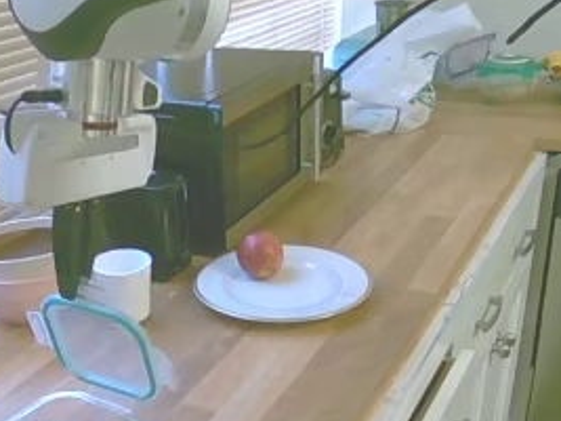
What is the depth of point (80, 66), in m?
0.69
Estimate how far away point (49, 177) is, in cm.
70.1
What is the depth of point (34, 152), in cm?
67.6
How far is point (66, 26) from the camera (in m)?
0.56
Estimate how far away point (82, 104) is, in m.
0.70
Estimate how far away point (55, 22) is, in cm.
56.6
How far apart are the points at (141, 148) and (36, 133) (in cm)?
16.1
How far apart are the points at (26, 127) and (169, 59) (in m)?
0.13
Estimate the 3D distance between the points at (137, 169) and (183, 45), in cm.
19.3
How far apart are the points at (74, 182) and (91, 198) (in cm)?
4.3
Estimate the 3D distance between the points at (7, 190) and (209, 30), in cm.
20.7
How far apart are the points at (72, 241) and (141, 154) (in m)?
0.12
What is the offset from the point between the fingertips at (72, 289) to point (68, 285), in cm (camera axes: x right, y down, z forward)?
-0.3, -0.4, -1.0
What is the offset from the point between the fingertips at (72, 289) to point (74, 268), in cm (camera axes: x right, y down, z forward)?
0.5, -1.9, -2.4
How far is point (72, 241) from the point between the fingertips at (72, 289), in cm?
5.8
